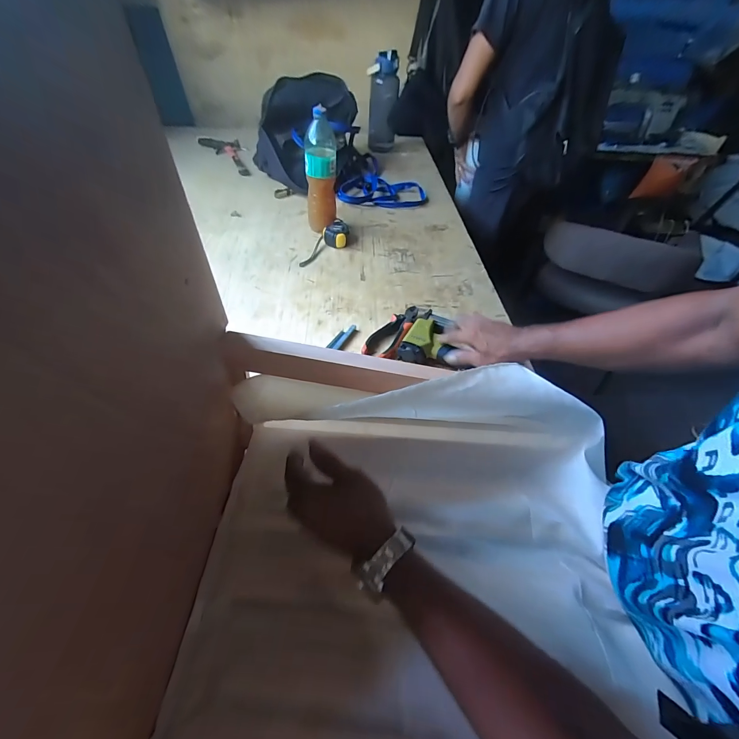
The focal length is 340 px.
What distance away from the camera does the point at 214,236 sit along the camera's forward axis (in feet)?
3.166

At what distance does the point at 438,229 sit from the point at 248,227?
0.560m

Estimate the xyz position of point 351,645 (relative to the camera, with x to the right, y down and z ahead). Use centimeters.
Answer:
(-1.8, 27.8, 34.5)

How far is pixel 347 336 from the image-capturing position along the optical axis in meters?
0.685

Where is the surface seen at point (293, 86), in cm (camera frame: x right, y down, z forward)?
(-24.1, -89.8, 108.5)

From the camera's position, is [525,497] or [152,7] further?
[152,7]

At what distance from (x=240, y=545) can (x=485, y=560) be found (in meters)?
0.295

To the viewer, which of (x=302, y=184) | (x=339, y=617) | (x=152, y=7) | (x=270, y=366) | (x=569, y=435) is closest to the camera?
(x=339, y=617)

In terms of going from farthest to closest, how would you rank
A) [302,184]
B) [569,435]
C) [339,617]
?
[302,184]
[569,435]
[339,617]

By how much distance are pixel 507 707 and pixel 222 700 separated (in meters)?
0.250

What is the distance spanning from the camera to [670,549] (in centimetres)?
25.3

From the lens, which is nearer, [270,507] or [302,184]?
[270,507]

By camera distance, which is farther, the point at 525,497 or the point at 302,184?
the point at 302,184

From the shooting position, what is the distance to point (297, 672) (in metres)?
0.325

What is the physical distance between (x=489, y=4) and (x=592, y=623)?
126.2 cm

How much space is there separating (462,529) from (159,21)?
2106mm

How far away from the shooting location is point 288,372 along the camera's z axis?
1.444 ft

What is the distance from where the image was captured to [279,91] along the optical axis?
3.566ft

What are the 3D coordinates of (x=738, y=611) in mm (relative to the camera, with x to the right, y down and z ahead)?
(202, 133, 188)

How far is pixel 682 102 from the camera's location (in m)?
1.575

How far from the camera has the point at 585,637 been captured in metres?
0.340

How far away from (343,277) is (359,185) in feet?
1.746

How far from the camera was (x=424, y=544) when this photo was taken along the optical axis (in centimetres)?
41.7
